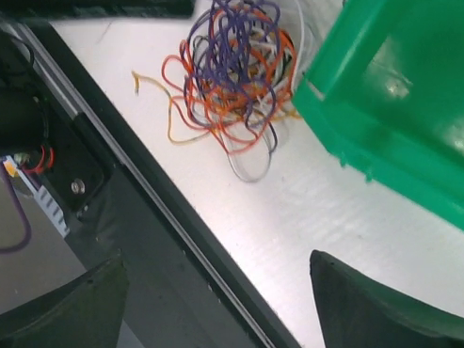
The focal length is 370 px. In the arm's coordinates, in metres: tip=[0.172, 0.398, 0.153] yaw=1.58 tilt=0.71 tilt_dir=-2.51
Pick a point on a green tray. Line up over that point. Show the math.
Green tray: at (410, 90)
Going straight down, the gripper lands at: (306, 187)
Error right in the image ≈ 0.063 m
Error up in the image ≈ 0.067 m
Image right, in the arm's axes = (cos(yaw), sin(yaw)) = (cos(1.58), sin(1.58)) = (-0.009, 1.000)
Image up, in the arm's axes = (-sin(yaw), cos(yaw)) = (-1.000, -0.009)
Move = error right × image right + error up × image up = 0.063 × (-0.009, 1.000) + 0.067 × (-1.000, -0.009) = (-0.068, 0.062) m
New position = tip + move = (0.172, 0.398) + (-0.068, 0.062) = (0.104, 0.460) m
Length of the move = √((-0.068)² + 0.062²) = 0.092 m
Lined up to begin with (within 0.02 m)? 0.092 ≥ 0.02, so no
